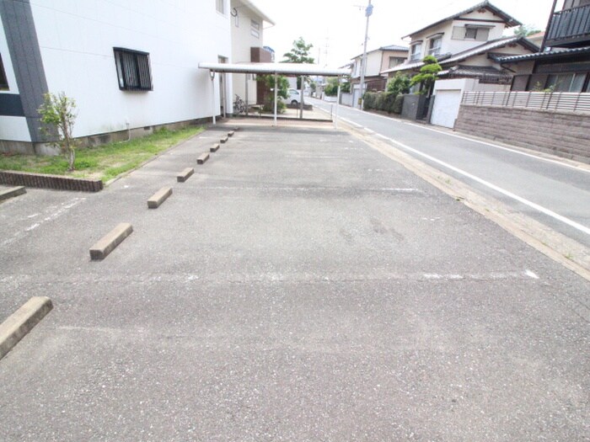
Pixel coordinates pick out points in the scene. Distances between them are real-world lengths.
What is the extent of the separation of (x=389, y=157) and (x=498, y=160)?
3.42 meters

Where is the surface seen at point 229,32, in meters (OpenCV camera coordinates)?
(-3.28, -9.49, 16.83)

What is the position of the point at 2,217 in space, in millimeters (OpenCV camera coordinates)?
(-3813, -44, 4371)

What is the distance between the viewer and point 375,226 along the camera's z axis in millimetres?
4449

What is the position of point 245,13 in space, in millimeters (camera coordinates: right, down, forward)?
(-3045, -12855, 20672)

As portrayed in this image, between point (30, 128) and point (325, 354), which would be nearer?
point (325, 354)

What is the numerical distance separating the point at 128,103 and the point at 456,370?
10.6 metres

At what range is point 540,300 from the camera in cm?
292

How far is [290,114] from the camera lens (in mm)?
22500

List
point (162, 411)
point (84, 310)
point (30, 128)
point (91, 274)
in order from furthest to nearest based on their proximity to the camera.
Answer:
point (30, 128), point (91, 274), point (84, 310), point (162, 411)

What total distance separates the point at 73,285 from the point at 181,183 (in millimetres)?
3404

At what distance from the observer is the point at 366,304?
2787 mm

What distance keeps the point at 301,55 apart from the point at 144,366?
34351mm

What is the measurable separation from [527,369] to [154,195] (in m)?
4.85

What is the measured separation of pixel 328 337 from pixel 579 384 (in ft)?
5.13

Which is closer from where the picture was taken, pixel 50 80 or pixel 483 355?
pixel 483 355

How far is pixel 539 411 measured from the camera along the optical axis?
6.18ft

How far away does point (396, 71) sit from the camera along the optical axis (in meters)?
31.5

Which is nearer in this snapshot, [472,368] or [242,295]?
[472,368]

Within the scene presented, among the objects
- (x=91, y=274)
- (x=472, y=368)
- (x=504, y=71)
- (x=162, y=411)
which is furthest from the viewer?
(x=504, y=71)

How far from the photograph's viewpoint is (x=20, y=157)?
7031 millimetres

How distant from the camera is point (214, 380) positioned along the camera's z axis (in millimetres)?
2029

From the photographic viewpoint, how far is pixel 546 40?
16547mm
